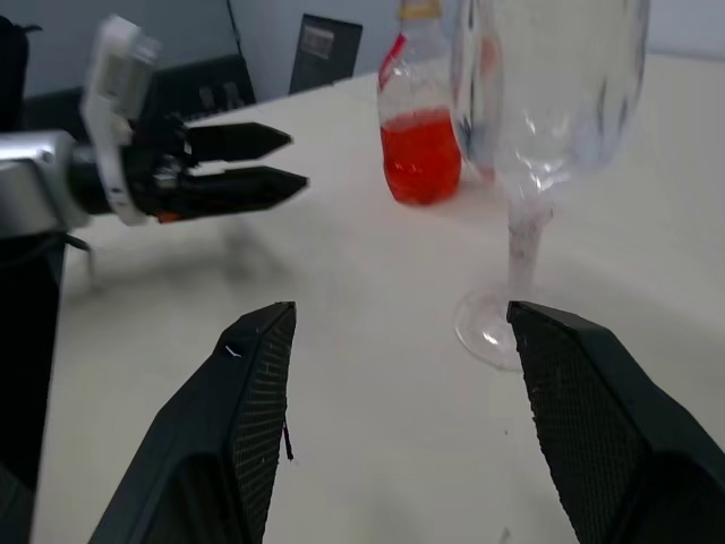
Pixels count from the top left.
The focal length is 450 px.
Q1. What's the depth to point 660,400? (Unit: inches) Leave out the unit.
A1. 2.5

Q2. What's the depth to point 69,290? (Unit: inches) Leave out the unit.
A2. 14.3

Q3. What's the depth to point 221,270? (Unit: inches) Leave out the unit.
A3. 13.9

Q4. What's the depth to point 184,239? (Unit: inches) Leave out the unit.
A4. 15.6

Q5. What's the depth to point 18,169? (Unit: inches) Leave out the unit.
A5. 10.2

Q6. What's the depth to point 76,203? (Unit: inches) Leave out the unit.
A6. 11.1

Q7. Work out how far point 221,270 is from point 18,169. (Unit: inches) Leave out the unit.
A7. 5.6

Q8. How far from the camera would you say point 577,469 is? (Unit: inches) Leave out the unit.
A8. 2.9

